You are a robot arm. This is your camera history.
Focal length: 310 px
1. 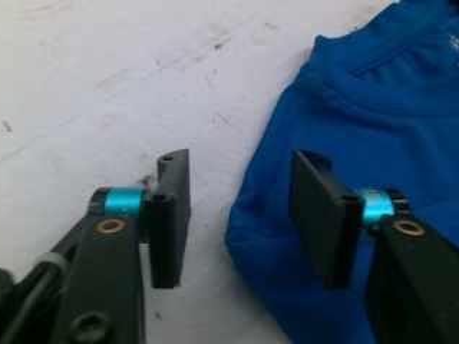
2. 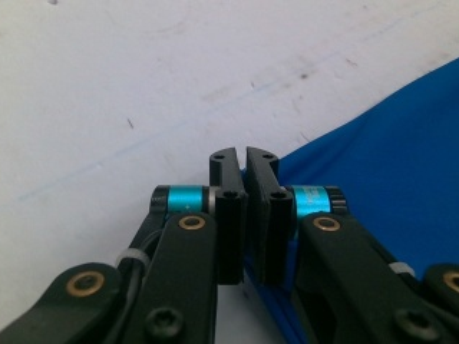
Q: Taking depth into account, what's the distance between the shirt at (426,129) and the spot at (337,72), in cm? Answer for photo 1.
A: About 4.7 cm.
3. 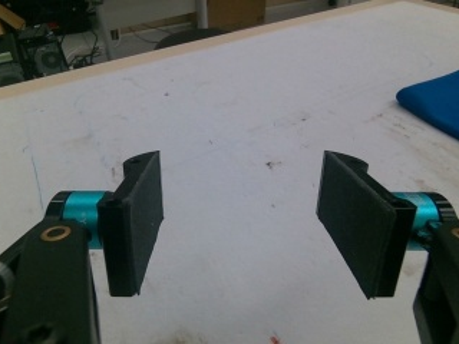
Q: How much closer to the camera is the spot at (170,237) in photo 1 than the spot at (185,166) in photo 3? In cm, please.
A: 18.4 cm.
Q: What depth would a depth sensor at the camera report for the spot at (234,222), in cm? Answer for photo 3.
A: About 21.5 cm.
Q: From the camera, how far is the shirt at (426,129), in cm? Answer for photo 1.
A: About 14.1 cm.
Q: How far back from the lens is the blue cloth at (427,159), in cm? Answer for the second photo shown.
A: About 14.7 cm.
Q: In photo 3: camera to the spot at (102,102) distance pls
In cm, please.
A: About 33.3 cm.
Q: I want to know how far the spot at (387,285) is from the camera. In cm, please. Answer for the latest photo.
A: About 8.0 cm.
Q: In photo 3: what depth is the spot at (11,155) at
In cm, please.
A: About 26.7 cm.
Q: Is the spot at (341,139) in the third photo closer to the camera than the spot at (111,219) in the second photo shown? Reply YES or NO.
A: NO.
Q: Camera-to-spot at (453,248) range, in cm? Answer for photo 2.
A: About 11.8 cm.
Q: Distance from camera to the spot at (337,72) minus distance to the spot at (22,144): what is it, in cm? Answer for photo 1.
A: About 2.8 cm.
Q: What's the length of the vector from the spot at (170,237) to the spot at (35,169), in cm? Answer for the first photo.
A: About 6.8 cm.
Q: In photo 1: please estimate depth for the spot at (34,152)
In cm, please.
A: About 11.0 cm.
